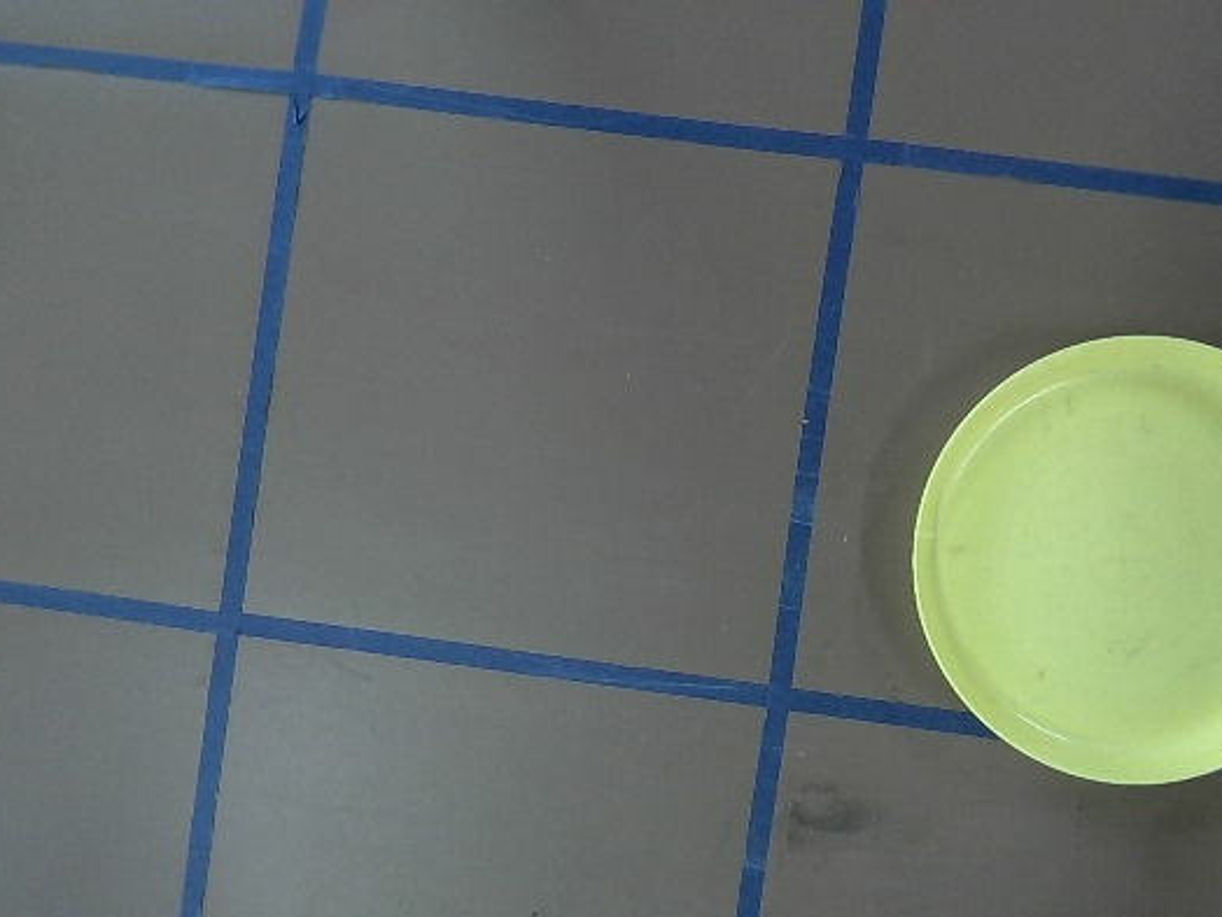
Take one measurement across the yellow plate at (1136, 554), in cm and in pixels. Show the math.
Physical size ~ 18.5 cm
Opposite edges: (1139, 337), (1139, 782)
Size in pixels = 782 - 337 = 445 px
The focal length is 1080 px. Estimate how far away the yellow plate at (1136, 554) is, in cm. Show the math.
Distance from the camera = focal length * physical size / size in pixels = 1080 * 18.5 / 445 = 44.9 cm
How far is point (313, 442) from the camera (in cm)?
47.2
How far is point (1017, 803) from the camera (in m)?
0.47
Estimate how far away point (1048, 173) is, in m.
0.46
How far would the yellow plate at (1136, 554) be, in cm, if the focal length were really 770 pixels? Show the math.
Distance from the camera = focal length * physical size / size in pixels = 770 * 18.5 / 445 = 32.0 cm
